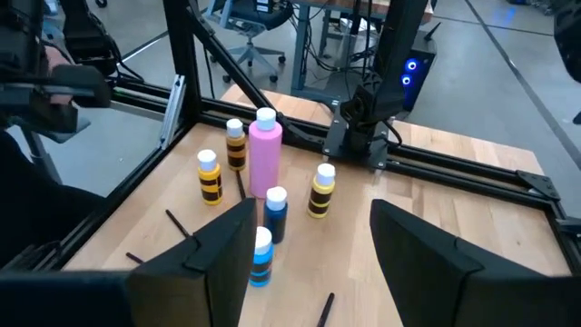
1. How far away from the fingertips is the blue bottle located at [275, 203], in cm? A rough figure will do.
Around 29 cm, I'd say.
